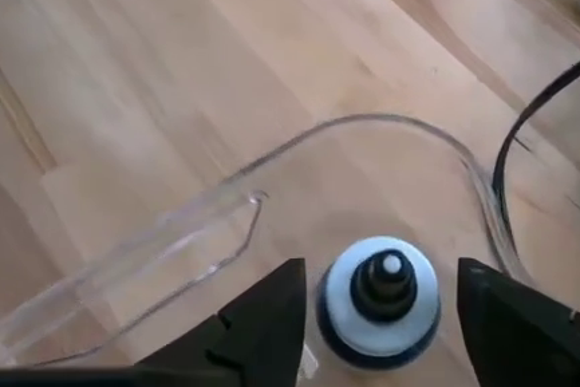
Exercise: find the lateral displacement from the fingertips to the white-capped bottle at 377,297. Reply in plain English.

It's 0.003 m left.

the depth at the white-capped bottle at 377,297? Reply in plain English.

Approximately 0.101 m.

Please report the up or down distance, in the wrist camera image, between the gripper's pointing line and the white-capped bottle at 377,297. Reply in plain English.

Nudge it 0.001 m down.

